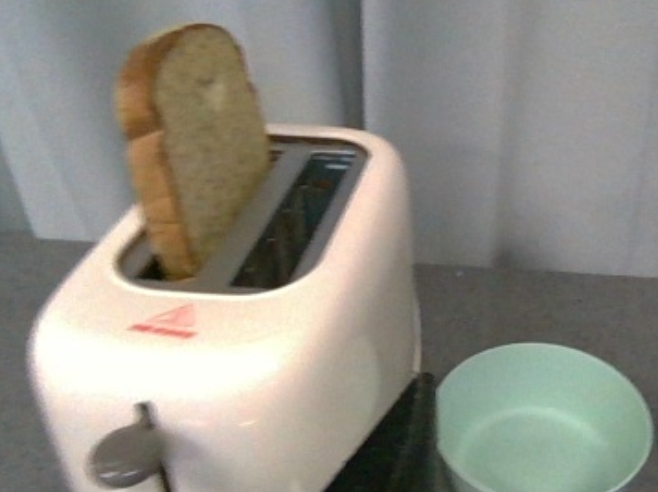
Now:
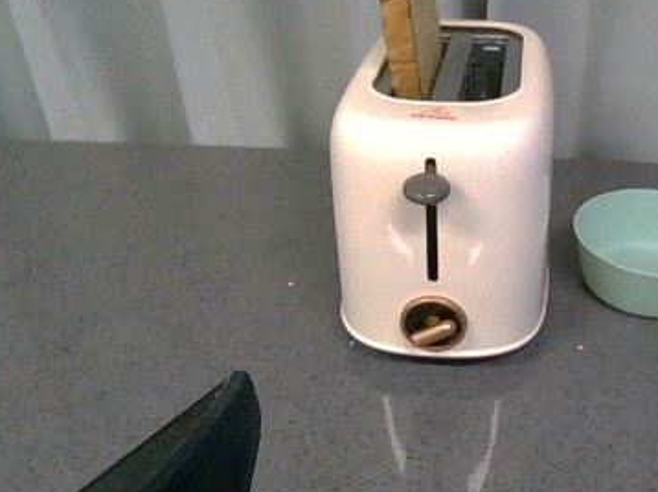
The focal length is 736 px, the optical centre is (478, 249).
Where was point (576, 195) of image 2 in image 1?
[470, 327]
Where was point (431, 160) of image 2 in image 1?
[144, 405]
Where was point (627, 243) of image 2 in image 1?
[518, 410]
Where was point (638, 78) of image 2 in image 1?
[558, 177]
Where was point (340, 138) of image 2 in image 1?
[36, 362]
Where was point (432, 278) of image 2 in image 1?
out of view
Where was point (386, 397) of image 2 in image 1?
out of view
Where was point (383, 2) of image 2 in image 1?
[123, 146]
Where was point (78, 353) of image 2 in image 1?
out of view
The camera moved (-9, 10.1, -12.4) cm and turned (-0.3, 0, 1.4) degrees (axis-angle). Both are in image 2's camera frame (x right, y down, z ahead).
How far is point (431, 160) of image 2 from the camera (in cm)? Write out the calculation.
Match in image 1: (144, 405)
Lens distortion: small
Without the rotation = (144, 405) rotated by (0.3, 0, -1.4) degrees = (148, 409)
Disparity in x = 148 - 431 = -283 px
Pixels from centre = 148 - 478 = -330 px
Depth = (focal length * move right - pixels from centre * move ahead) / disparity = (736 * (-9) - (-330) * (-12.4)) / (-283) = (-6624 - 4092) / (-283) = -10716 / (-283) = 37.9 cm
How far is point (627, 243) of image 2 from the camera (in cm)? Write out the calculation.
Match in image 1: (518, 410)
Lens distortion: small
Without the rotation = (518, 410) rotated by (0.3, 0, -1.4) degrees = (522, 405)
Disparity in y = 405 - 243 = 162 px
Pixels from centre = 405 - 249 = 156 px
Depth = (focal length * move down - pixels from centre * move ahead) / disparity = (736 * 10.1 - 156 * (-12.4)) / 162 = (7433.6 - (-1934.4)) / 162 = 9368 / 162 = 57.8 cm
